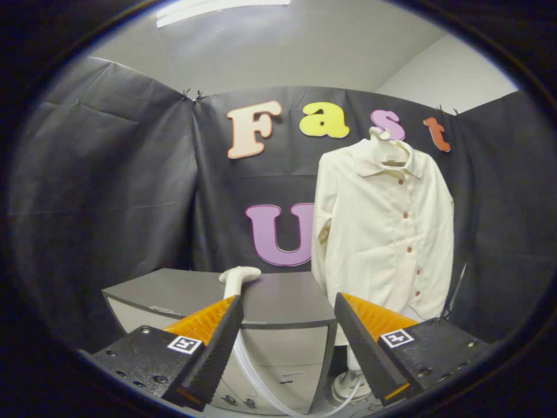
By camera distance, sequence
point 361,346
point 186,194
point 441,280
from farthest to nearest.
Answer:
point 186,194, point 441,280, point 361,346

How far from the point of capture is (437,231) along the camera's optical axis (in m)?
0.432

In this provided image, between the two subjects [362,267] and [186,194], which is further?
[186,194]

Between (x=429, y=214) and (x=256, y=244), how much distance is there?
2.292 feet

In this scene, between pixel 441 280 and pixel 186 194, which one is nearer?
pixel 441 280

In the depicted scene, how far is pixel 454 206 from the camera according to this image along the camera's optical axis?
428 mm

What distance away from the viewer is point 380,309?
0.099 m

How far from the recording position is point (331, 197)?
476mm

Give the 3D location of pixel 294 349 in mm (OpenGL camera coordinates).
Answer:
(24, -293, -256)

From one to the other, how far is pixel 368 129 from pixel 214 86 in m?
1.014

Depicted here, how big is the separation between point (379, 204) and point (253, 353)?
0.501 m

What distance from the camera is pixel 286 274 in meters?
0.532

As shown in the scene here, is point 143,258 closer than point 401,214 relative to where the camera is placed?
No

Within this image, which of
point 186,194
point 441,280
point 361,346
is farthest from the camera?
point 186,194

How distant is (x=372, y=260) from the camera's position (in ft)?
1.430

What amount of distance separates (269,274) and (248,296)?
163 millimetres

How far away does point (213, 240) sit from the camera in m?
0.840

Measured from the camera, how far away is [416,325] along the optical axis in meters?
0.061

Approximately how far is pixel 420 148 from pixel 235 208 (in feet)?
3.359

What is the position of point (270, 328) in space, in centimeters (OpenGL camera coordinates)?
(-1.8, -22.6, -25.8)

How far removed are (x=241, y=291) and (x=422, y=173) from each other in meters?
0.653

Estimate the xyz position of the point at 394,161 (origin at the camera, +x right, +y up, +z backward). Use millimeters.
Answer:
(345, 168, -479)

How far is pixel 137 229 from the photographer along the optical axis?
58.6 centimetres
